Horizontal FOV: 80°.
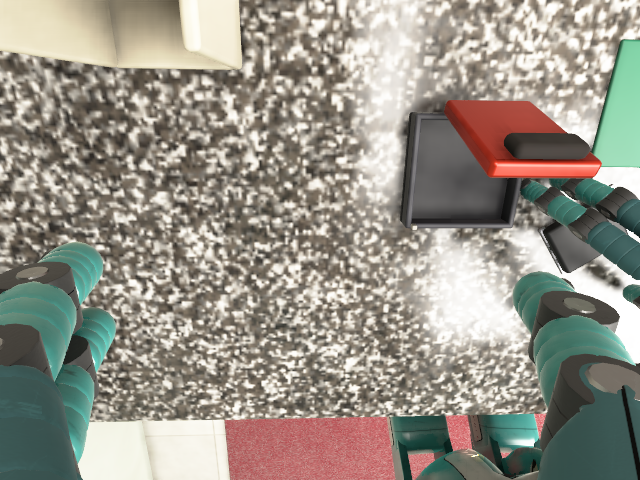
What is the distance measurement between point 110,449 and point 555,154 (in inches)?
61.45

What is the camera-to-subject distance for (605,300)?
14.49 inches

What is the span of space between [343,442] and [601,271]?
148.9 centimetres

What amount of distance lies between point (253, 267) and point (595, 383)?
0.956 ft

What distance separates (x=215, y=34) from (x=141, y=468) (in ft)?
5.933

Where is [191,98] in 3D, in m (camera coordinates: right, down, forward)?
(-0.098, -0.107, 0.292)

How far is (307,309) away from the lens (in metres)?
0.359

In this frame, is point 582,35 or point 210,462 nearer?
point 582,35

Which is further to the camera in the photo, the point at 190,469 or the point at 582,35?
the point at 190,469

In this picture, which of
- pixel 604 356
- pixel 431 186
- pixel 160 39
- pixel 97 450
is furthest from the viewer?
pixel 97 450

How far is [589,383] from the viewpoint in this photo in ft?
0.243

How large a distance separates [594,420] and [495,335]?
1.121 ft

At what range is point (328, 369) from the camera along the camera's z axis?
384 millimetres

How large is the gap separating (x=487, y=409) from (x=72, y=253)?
429 mm

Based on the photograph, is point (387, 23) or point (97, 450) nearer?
point (387, 23)

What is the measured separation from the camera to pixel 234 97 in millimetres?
292

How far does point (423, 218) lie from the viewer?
0.325 meters

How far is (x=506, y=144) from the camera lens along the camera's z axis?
204 mm

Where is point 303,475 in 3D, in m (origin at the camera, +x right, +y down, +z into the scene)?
(-0.071, 1.013, 1.652)

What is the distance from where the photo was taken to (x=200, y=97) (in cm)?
29.2

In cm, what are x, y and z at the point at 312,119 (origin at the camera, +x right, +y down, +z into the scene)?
(-0.6, -9.4, 30.0)

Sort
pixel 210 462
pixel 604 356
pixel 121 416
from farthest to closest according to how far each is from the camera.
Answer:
pixel 210 462, pixel 121 416, pixel 604 356

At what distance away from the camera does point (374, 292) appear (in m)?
0.356
